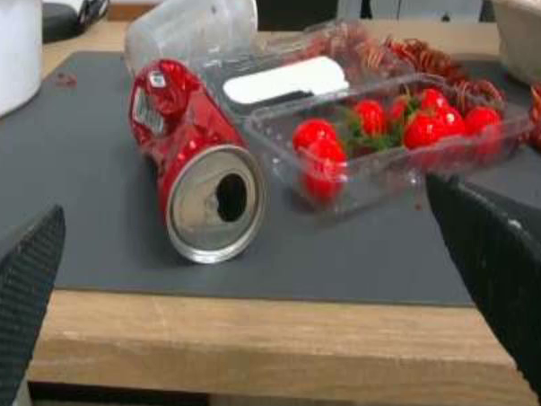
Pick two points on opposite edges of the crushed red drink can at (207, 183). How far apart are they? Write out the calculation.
Real size ≈ 13.3 cm
Edge pixels: (164, 59), (233, 256)
Apparent size = √((233 - 164)² + (256 - 59)²) = 209 px
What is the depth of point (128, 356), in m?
0.20
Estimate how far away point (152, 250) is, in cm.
24.5
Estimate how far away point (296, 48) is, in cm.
43.9
